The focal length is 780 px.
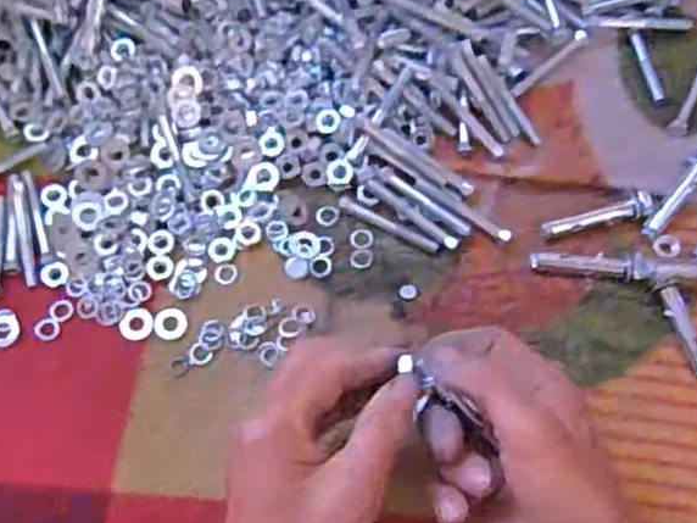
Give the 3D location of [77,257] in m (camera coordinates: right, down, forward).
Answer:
(-0.143, -0.001, 0.410)

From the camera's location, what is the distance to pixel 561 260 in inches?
16.02

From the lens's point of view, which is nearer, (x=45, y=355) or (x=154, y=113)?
(x=45, y=355)

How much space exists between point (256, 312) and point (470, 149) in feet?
0.47

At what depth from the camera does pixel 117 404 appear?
38.2 centimetres

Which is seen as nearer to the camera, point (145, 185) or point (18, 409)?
point (18, 409)

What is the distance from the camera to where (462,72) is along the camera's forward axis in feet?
1.42

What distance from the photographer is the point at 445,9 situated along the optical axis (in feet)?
1.44

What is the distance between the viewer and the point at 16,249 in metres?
0.41

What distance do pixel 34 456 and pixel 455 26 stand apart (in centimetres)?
31.0

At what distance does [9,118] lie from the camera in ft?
1.43

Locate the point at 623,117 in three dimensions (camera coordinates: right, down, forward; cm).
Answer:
(15.0, -7.7, 44.2)

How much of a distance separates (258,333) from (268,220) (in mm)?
63

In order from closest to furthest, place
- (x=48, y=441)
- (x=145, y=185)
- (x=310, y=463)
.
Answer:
(x=310, y=463), (x=48, y=441), (x=145, y=185)

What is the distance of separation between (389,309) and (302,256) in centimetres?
5.4

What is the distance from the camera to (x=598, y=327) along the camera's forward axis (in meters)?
0.39

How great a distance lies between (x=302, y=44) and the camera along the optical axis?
442mm

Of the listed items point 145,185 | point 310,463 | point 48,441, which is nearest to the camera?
point 310,463

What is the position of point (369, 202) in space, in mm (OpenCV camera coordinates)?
(11, -30, 421)

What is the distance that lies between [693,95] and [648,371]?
0.16 m

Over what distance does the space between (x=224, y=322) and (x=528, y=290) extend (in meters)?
0.16

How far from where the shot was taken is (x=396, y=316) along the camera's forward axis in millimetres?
398

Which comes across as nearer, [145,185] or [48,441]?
[48,441]
